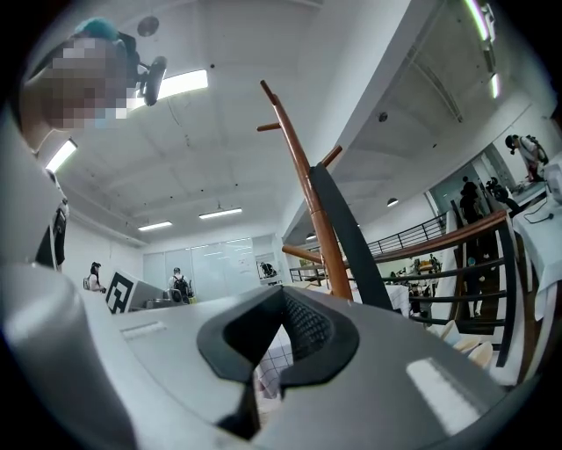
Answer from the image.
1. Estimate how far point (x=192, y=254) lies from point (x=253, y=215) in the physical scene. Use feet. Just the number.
8.5
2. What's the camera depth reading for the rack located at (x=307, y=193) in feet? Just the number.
0.8
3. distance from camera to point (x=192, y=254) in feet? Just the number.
13.2
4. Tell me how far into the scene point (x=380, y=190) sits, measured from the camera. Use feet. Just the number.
15.7
